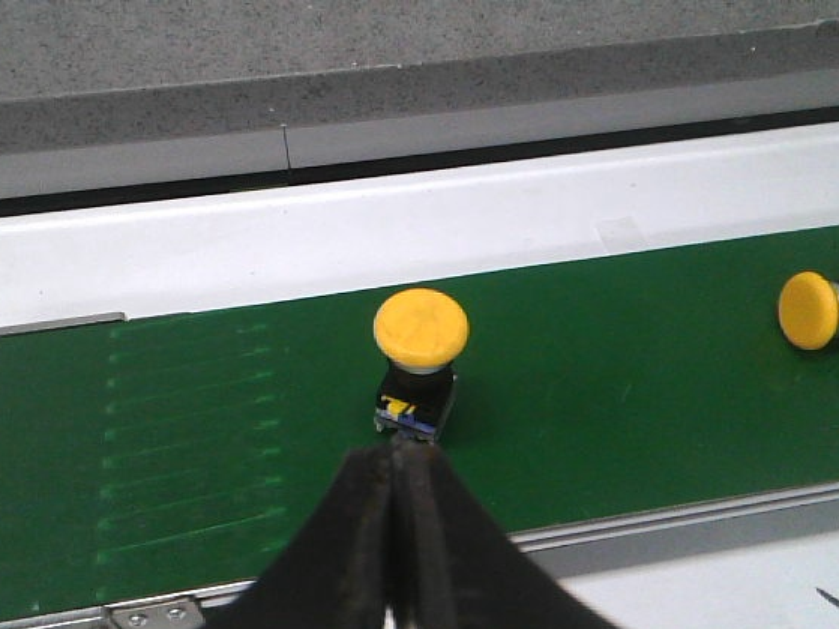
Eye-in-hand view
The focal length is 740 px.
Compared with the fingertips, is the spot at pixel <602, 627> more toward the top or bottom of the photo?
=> bottom
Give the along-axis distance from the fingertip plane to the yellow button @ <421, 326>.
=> around 7.2 inches
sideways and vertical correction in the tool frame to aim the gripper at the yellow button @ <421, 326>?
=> right by 0.7 inches, down by 1.2 inches
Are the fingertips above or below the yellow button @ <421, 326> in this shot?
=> below
